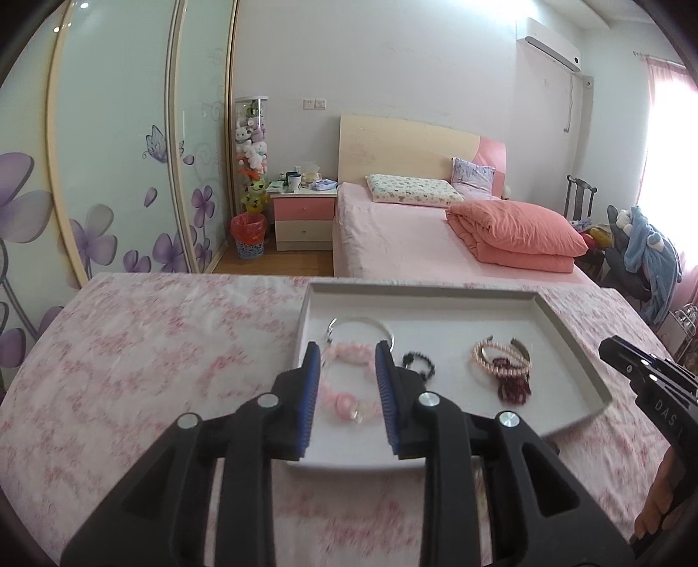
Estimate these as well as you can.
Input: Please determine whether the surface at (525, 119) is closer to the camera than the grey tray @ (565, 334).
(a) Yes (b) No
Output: (b)
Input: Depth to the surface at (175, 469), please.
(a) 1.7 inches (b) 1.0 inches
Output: (a)
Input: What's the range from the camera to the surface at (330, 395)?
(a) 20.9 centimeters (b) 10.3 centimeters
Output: (a)
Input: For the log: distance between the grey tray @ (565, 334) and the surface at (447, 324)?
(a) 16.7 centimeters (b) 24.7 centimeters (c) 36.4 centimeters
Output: (a)
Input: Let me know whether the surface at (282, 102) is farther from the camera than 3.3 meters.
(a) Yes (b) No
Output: (b)
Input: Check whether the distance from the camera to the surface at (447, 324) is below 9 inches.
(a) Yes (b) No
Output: (b)
